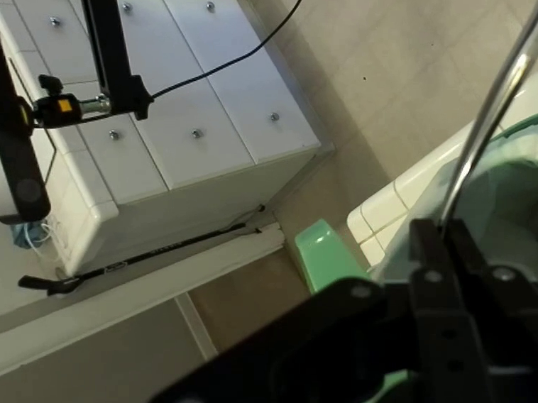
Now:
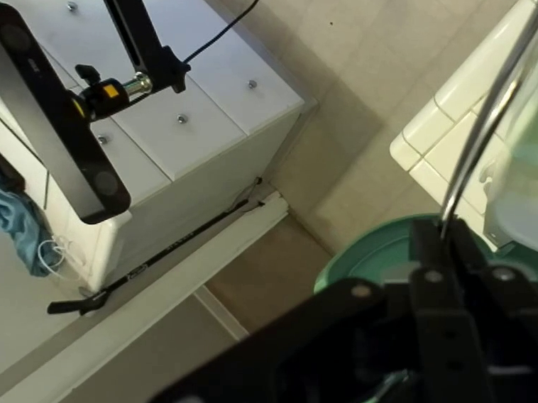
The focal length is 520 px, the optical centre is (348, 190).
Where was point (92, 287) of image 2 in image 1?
[68, 271]
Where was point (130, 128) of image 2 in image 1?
[144, 130]
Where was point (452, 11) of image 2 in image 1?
[479, 95]
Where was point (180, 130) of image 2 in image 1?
[192, 143]
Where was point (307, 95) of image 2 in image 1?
[326, 139]
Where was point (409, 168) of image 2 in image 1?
[360, 241]
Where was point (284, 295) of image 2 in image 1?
[260, 326]
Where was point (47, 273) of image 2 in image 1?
[29, 247]
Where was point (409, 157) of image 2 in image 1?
[362, 231]
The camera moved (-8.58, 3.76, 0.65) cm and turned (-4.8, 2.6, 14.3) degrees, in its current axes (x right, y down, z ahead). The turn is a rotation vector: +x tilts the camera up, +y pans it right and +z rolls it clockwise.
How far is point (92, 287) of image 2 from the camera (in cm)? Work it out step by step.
In image 1: (68, 271)
Lens distortion: small
Without the rotation = (68, 271) rotated by (4.8, -2.6, -14.3) degrees = (65, 299)
Disparity in x = 65 - 92 = -27 px
Pixels from centre = 65 - 348 = -283 px
Depth = (focal length × move right - pixels from centre × move ahead) / disparity = (520 × (-8.58) - (-283) × 0.65) / (-27) = (-4461.6 - (-183.95)) / (-27) = -4277.65 / (-27) = 158.4 cm
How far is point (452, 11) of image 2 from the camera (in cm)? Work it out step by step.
In image 1: (479, 95)
Lens distortion: small
Without the rotation = (479, 95) rotated by (4.8, -2.6, -14.3) degrees = (424, 24)
Disparity in x = 424 - 452 = -28 px
Pixels from centre = 424 - 348 = 76 px
Depth = (focal length × move right - pixels from centre × move ahead) / disparity = (520 × (-8.58) - 76 × 0.65) / (-28) = (-4461.6 - 49.4) / (-28) = -4511 / (-28) = 161.1 cm
